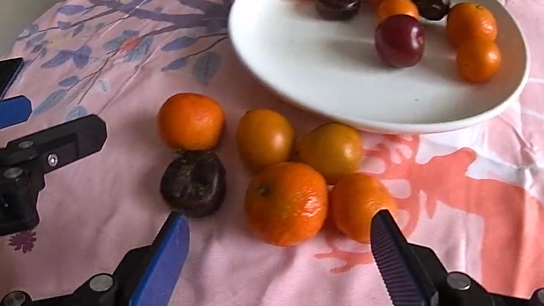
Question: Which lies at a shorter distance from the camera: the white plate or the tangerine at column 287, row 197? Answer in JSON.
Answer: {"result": "tangerine"}

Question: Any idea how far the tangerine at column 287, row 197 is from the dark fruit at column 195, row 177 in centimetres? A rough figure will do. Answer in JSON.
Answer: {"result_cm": 6}

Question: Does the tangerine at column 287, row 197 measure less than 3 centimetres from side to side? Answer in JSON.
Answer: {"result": false}

